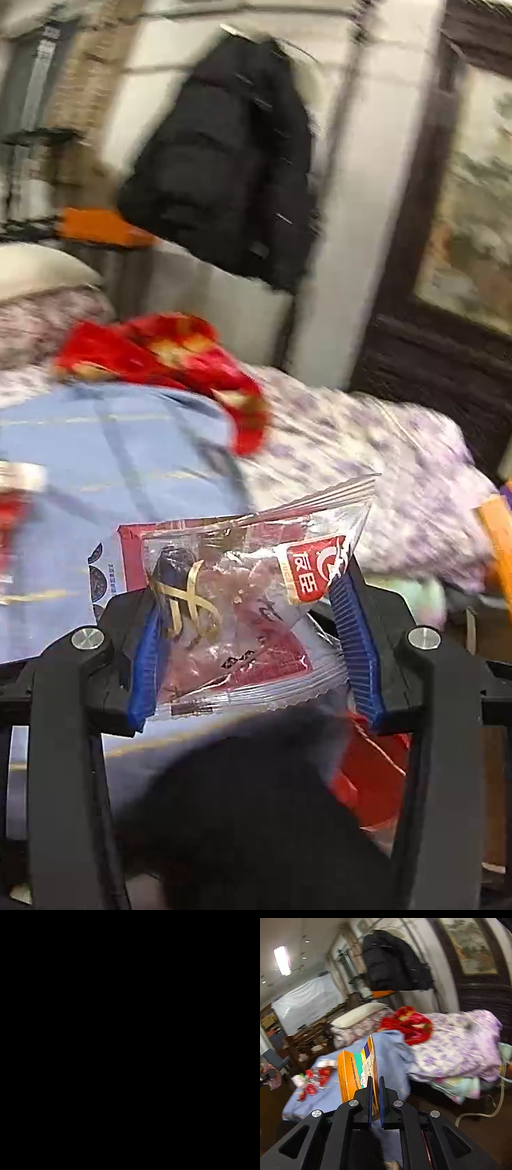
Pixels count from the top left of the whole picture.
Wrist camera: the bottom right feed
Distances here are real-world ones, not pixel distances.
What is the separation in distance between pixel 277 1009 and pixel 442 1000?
12.395ft

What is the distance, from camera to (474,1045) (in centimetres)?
38.5

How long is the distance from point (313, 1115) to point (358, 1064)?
4.10 inches

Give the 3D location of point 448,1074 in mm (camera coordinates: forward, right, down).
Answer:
(453, 269, 125)

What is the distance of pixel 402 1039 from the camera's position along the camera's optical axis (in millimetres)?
651

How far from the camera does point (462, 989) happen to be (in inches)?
33.42

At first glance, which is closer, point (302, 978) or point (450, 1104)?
point (450, 1104)

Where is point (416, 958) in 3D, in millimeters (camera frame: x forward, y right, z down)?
(888, 307, -803)

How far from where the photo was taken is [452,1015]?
0.866m

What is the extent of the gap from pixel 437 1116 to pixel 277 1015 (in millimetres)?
3767

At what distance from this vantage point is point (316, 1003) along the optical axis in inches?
112.96

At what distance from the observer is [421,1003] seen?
149.3 centimetres

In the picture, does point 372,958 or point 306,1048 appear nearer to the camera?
point 372,958

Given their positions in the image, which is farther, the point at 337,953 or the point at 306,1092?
the point at 337,953

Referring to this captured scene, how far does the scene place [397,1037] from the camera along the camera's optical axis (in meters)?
0.663

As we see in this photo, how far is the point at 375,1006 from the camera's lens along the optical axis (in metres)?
1.528

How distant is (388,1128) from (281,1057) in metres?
3.600

